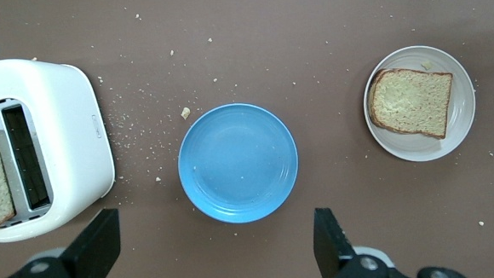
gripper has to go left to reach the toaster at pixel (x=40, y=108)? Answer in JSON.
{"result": true}
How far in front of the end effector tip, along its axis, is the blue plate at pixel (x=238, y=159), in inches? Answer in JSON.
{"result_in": 15.5}
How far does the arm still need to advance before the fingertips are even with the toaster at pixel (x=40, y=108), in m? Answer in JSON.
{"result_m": 0.236}
